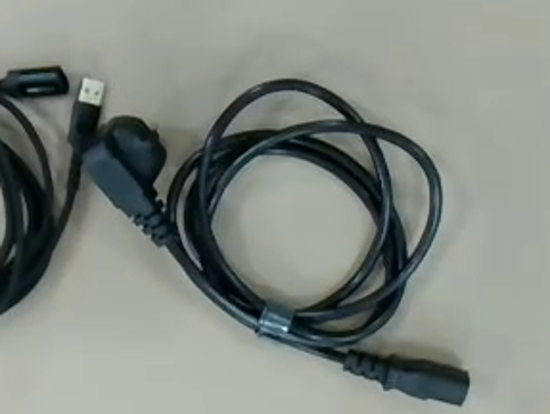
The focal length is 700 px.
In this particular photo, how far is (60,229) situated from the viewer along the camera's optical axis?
1.137 feet

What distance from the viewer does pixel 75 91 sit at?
350 millimetres

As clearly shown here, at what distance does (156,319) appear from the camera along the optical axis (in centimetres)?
35.5

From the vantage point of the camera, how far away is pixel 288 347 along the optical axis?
35.2 centimetres

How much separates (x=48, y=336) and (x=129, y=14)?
0.580 ft

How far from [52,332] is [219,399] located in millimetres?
98

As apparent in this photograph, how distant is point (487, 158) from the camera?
13.43 inches

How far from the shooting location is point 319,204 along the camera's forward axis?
0.347 metres

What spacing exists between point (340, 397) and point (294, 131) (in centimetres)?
13.9

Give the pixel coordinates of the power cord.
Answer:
(275, 319)

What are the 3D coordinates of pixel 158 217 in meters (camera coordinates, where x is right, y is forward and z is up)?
(-0.053, 0.314, -0.004)

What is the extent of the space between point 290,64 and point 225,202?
7.7 cm

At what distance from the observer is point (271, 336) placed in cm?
33.6

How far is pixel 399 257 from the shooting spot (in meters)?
0.340

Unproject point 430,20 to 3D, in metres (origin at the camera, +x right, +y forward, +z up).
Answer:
(0.078, 0.338, 0.095)
